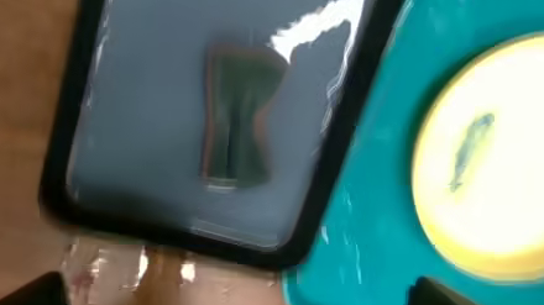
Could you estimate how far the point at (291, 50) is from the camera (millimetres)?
Around 281 mm.
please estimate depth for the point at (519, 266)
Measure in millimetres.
352 mm or so.
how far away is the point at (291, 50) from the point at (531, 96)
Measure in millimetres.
Somewhere around 186 mm.
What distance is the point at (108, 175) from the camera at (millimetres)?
It's roughly 285 mm from the lens.
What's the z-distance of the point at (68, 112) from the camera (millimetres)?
That's 269 mm.
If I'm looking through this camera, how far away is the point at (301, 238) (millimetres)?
315 mm, roughly.
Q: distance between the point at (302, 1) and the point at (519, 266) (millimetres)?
It's about 283 mm.
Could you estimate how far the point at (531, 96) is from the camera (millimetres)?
Estimated at 315 mm.
